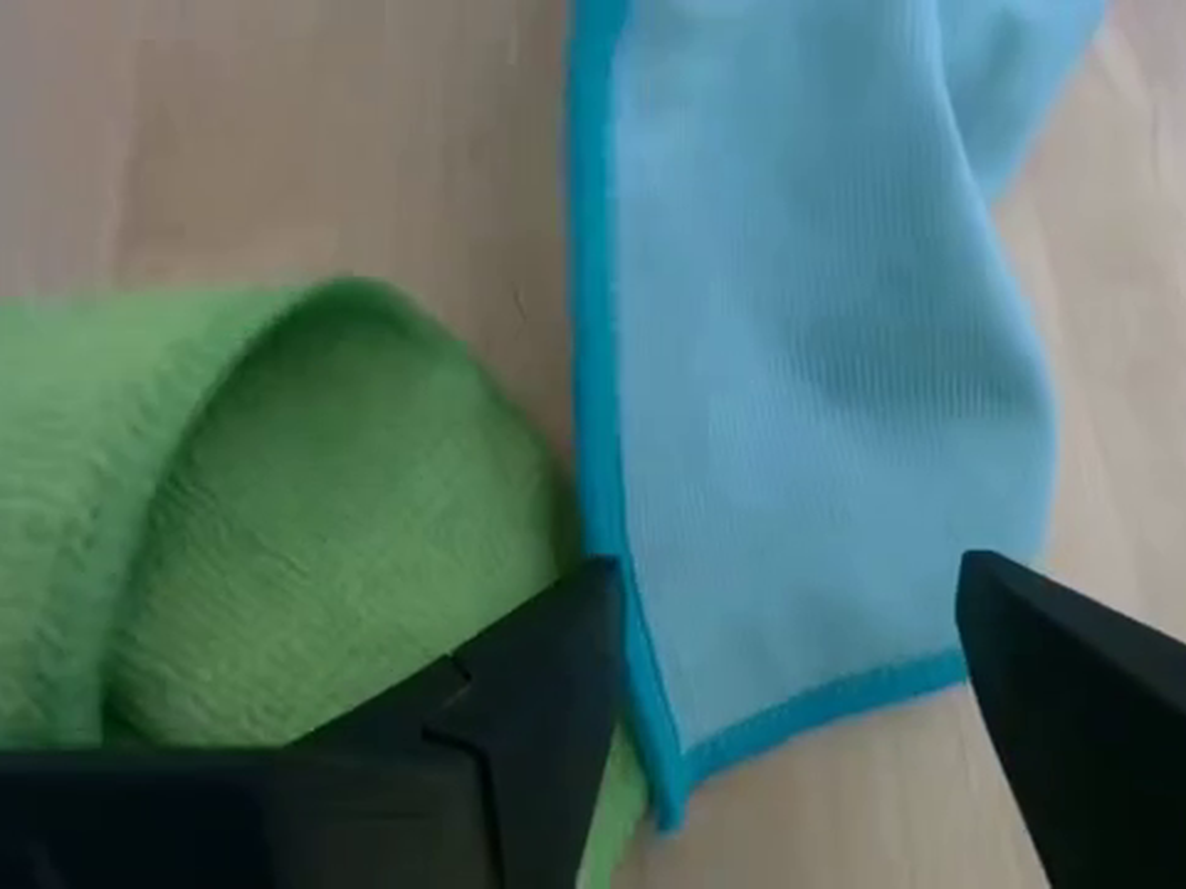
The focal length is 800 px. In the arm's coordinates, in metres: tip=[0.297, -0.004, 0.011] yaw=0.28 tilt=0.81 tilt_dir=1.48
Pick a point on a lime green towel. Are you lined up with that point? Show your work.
Lime green towel: at (245, 502)
Where the gripper would land if lowered straight down: (735, 610)
Error right in the image ≈ -0.070 m
Error up in the image ≈ 0.008 m
Image right, in the arm's axes = (cos(yaw), sin(yaw)) = (cos(0.28), sin(0.28)) = (0.961, 0.276)
Image up, in the arm's axes = (-sin(yaw), cos(yaw)) = (-0.276, 0.961)
Move = error right · image right + error up · image up = -0.070 · (0.961, 0.276) + 0.008 · (-0.276, 0.961) = (-0.069, -0.012) m
Target = tip + move = (0.297, -0.004) + (-0.069, -0.012) = (0.228, -0.016) m
Distance to move = √((-0.069)² + (-0.012)²) = 0.070 m
Lined up (within 0.02 m)? 0.070 ≥ 0.02, so no
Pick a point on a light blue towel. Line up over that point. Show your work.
Light blue towel: at (816, 408)
Where the gripper would land if lowered straight down: (735, 610)
Error right in the image ≈ 0.015 m
Error up in the image ≈ 0.036 m
Image right, in the arm's axes = (cos(yaw), sin(yaw)) = (cos(0.28), sin(0.28)) = (0.961, 0.276)
Image up, in the arm's axes = (-sin(yaw), cos(yaw)) = (-0.276, 0.961)
Move = error right · image right + error up · image up = 0.015 · (0.961, 0.276) + 0.036 · (-0.276, 0.961) = (0.004, 0.039) m
Target = tip + move = (0.297, -0.004) + (0.004, 0.039) = (0.301, 0.035) m
Distance to move = √(0.004² + 0.039²) = 0.039 m
Already lined up (within 0.02 m)? 0.039 ≥ 0.02, so no
